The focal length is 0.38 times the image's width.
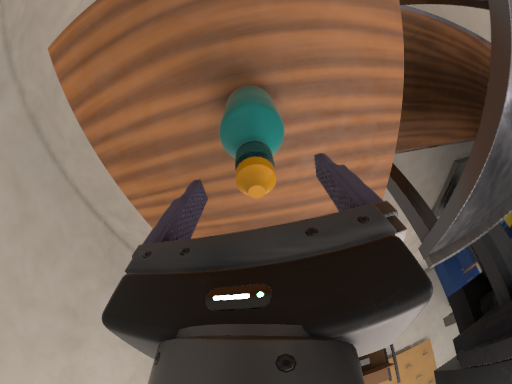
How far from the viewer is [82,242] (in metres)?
1.210

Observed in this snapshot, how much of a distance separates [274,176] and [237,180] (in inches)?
1.06

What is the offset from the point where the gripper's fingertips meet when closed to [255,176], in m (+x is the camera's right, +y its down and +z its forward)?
(-0.003, 0.003, -0.053)

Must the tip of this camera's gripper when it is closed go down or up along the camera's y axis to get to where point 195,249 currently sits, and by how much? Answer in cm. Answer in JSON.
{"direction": "down", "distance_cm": 3.7}

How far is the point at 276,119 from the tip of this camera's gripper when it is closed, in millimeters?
62

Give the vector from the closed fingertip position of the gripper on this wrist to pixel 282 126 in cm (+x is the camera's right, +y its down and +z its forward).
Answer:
(2.5, -5.5, 0.9)

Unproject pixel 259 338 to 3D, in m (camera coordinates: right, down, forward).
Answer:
(0.001, 0.029, 0.031)

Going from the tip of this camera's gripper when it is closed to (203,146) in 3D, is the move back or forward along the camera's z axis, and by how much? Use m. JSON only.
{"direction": "forward", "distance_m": 0.139}

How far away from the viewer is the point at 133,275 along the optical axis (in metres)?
0.063

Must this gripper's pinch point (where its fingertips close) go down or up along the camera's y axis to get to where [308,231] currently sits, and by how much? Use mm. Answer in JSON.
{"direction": "down", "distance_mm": 28}

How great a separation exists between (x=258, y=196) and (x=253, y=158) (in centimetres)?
2.8

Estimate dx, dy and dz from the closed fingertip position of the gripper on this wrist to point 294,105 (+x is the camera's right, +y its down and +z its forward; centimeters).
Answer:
(5.8, -12.3, 9.8)

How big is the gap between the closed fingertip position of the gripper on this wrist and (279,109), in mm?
159

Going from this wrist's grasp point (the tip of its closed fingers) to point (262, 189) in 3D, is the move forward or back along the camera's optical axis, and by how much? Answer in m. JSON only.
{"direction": "back", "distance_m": 0.053}

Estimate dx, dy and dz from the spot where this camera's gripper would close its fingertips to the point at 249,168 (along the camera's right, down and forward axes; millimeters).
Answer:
(-7, -3, -52)

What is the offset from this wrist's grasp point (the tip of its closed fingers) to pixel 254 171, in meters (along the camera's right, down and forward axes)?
(-0.004, 0.000, -0.053)

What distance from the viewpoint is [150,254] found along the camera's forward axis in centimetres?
7.5

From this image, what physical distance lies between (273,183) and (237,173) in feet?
0.089

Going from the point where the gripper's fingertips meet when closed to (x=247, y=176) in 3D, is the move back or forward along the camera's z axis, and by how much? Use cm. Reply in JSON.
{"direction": "back", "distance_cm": 5.2}

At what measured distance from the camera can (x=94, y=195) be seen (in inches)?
51.89
